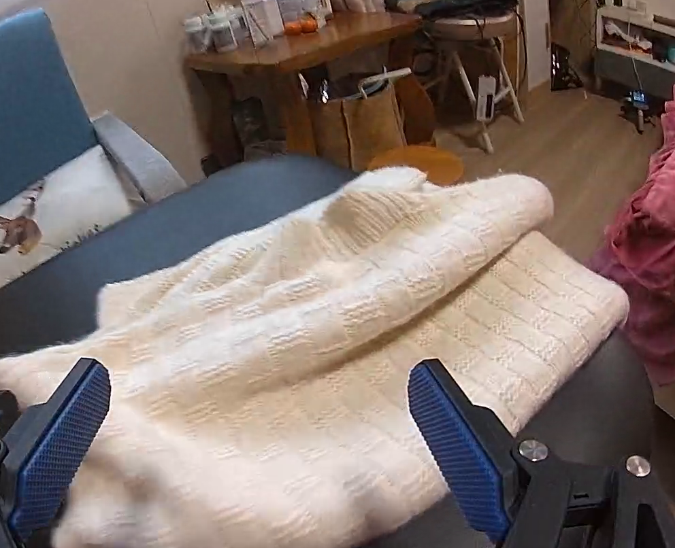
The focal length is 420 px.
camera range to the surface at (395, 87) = 109.6 centimeters
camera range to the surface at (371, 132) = 106.5 centimeters
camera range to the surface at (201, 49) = 105.3 centimeters
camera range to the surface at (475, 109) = 134.6 centimeters
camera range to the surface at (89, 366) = 9.9 centimeters
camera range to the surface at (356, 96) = 101.1 centimeters
